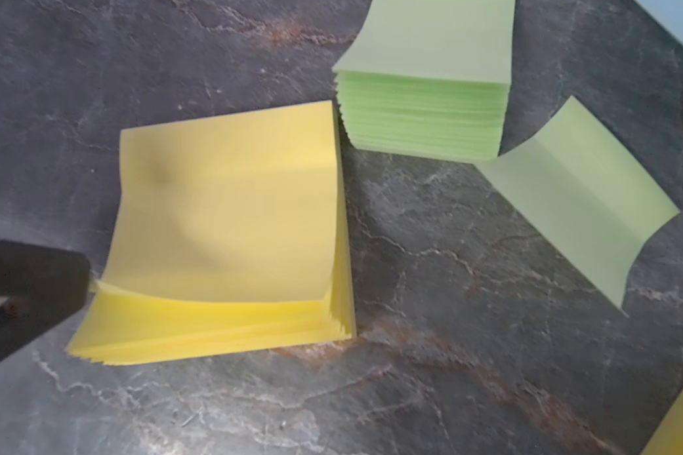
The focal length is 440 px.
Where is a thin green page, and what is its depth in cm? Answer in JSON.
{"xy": [571, 177], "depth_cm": 15.4}
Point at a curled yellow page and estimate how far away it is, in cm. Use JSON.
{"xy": [226, 275], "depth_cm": 13.9}
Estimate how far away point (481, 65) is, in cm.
13.0
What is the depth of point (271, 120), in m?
0.155
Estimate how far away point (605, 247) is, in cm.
15.0
